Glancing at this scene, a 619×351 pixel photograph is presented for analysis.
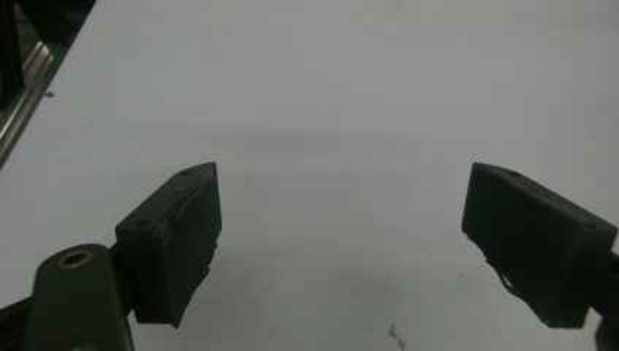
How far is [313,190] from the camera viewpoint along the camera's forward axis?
0.138m

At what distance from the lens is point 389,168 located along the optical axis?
5.93 inches

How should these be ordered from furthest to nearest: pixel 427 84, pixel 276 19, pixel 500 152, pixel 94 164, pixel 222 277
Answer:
pixel 276 19
pixel 427 84
pixel 500 152
pixel 94 164
pixel 222 277

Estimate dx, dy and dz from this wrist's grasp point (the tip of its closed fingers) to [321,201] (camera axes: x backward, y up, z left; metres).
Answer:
(-0.024, -0.009, 0.005)

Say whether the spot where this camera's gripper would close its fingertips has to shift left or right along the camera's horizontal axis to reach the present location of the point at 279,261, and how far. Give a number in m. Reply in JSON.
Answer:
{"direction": "left", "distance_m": 0.021}

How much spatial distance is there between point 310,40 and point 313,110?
0.066 meters

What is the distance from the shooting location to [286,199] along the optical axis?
0.134m

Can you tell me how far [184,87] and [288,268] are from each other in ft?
0.364

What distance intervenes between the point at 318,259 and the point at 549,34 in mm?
273

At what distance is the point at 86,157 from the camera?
0.438ft

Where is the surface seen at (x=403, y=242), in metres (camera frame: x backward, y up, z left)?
(-0.129, -0.027, -0.038)

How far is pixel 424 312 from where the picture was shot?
11.4 cm

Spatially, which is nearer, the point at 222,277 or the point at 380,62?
the point at 222,277

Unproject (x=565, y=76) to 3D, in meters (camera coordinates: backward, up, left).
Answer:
(-0.219, 0.069, -0.178)

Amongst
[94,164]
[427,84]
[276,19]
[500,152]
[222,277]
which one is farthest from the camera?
[276,19]

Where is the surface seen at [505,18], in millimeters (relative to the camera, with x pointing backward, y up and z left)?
(-259, 130, -162)

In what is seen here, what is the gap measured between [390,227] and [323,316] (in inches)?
1.81

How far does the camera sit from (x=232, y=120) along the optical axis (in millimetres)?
156

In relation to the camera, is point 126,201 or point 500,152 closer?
point 126,201

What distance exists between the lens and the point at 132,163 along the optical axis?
0.135 metres

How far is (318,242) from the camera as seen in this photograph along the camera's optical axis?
12.4cm

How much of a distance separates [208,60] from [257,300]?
0.136m

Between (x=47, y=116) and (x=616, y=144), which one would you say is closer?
(x=47, y=116)

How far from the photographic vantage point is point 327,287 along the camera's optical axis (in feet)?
0.376

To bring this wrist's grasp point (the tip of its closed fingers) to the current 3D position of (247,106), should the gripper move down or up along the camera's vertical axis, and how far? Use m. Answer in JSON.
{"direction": "up", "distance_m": 0.038}

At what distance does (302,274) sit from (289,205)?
0.029 metres

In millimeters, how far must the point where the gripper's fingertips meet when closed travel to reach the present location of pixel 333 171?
34
